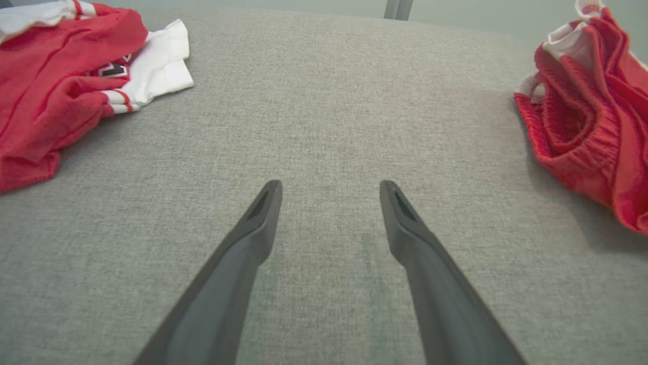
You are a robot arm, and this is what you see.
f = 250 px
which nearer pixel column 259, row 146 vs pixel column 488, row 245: Pixel column 488, row 245
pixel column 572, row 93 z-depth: 15.3 cm
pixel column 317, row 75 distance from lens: 21.3 cm
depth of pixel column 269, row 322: 10.5 cm
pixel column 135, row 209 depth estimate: 12.8 cm
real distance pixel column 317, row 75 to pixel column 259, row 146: 9.3 cm
